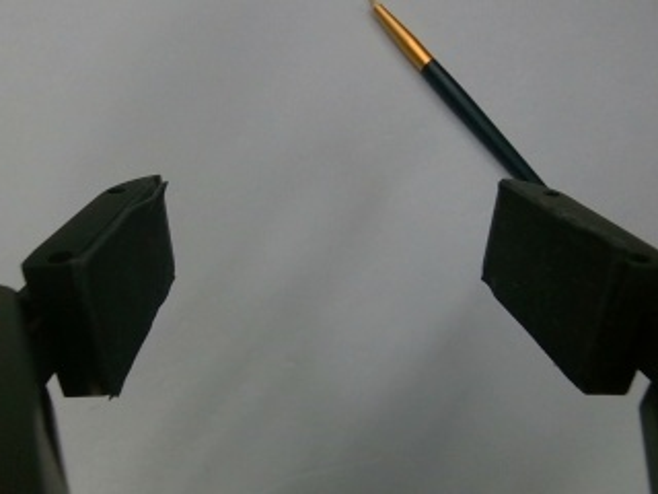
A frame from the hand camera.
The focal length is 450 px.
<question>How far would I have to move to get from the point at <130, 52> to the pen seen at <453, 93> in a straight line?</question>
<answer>~14.2 cm</answer>
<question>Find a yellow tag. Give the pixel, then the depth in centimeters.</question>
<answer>This image doesn't seem to have a yellow tag in it.</answer>
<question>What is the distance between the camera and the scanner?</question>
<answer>I don't see any scanner in this image.</answer>
